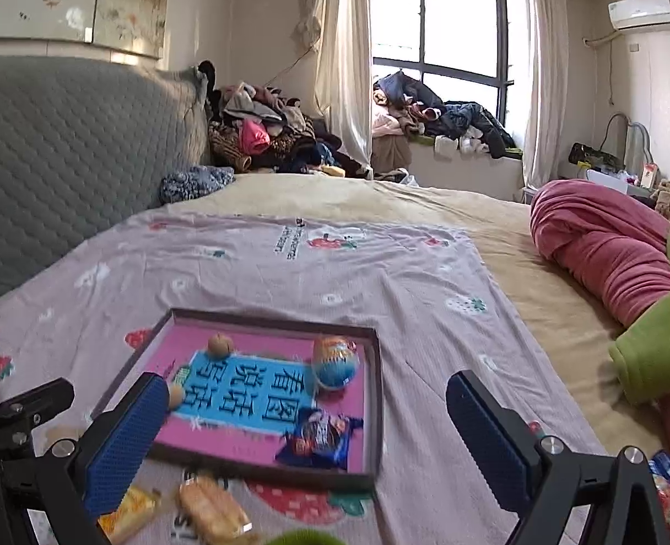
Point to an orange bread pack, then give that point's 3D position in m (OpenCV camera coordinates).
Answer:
(212,506), at (-0.096, 0.191, 0.215)

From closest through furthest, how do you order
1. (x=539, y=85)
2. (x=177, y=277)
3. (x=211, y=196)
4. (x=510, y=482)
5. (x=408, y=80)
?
(x=510, y=482) → (x=177, y=277) → (x=211, y=196) → (x=539, y=85) → (x=408, y=80)

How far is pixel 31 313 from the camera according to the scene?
0.415 metres

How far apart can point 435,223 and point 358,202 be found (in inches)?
11.82

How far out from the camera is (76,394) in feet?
1.025

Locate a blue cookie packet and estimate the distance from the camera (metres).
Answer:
[320, 437], 0.294 metres

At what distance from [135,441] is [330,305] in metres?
0.468

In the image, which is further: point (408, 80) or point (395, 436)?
point (408, 80)

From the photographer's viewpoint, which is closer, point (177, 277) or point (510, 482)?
point (510, 482)

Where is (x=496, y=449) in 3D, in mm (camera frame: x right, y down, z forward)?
(44, 46, 74)

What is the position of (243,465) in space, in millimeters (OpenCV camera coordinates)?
(-80, 174, 261)

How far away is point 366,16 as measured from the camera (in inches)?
80.32

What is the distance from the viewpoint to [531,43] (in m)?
2.018

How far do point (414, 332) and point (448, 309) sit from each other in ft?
0.324

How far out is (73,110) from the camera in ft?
2.243

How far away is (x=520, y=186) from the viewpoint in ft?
8.600

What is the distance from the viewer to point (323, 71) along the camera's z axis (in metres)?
2.248

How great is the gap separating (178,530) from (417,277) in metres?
0.571

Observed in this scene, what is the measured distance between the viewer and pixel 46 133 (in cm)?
59.1

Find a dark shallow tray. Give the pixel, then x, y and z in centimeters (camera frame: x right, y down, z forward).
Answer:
(371,453), at (3.8, 17.8, 30.0)

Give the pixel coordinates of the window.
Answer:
[464, 28]

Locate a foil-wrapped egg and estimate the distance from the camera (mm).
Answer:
[336,361], 368 mm

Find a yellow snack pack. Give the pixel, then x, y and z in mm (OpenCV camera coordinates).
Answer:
(131, 506), at (-167, 197, 194)
